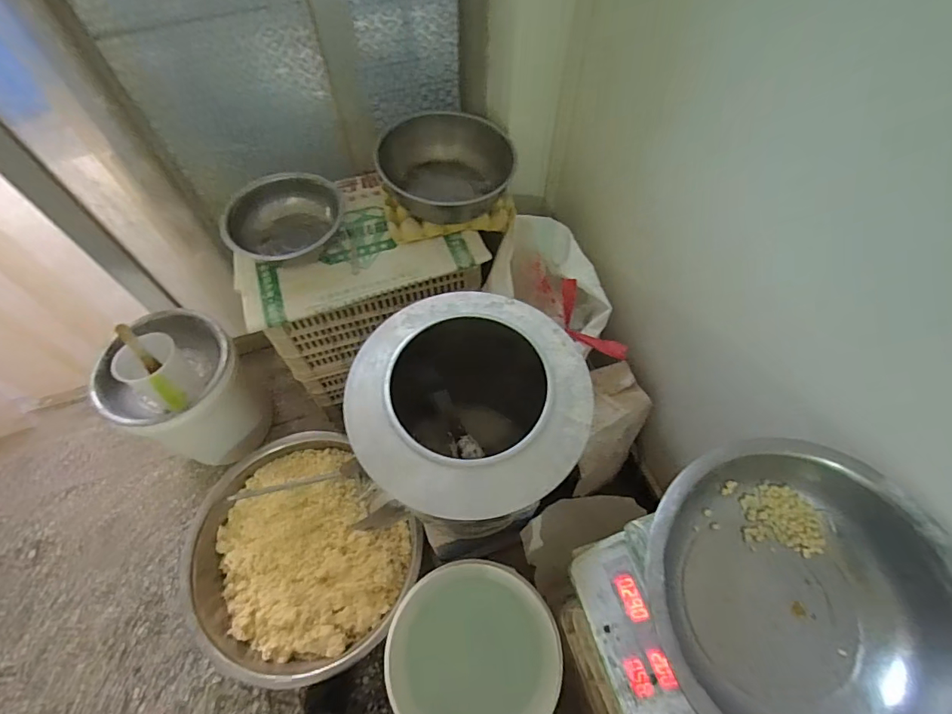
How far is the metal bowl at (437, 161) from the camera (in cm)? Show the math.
Edge pixels: (375, 160), (516, 160)
True span: about 30.4 cm
Span in the image = 516 - 375 = 141 px
Focal length: about 470 px
Depth = focal length * true span / span in the image = 470 * 30.4 / 141 = 101.3 cm
